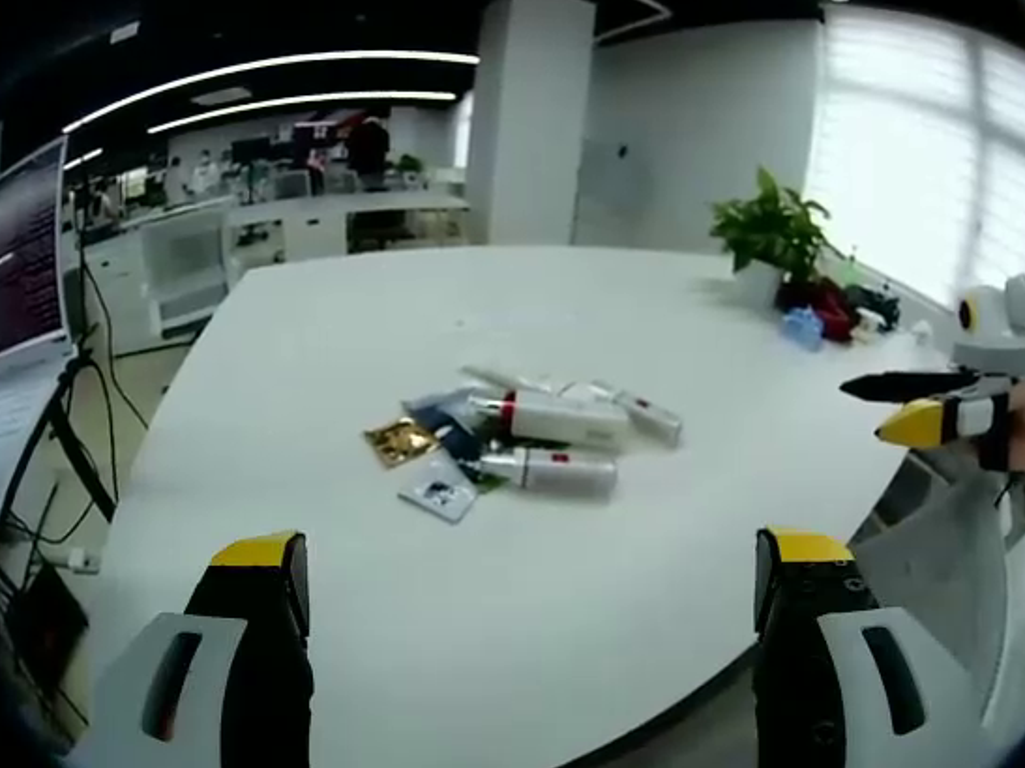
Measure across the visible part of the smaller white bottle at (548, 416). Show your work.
Real size ≈ 16.1 cm
Edges: (471, 407), (628, 427)
Apparent size = sqrt((628 - 471)^2 + (427 - 407)^2) = 158 px
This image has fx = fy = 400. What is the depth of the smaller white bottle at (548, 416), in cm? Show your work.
Depth = focal length * real size / apparent size = 400 * 16.1 / 158 = 40.8 cm
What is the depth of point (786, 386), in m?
0.56
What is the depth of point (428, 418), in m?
0.42
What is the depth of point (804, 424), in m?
0.47
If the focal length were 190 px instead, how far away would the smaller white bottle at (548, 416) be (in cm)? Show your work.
Depth = focal length * real size / apparent size = 190 * 16.1 / 158 = 19.4 cm
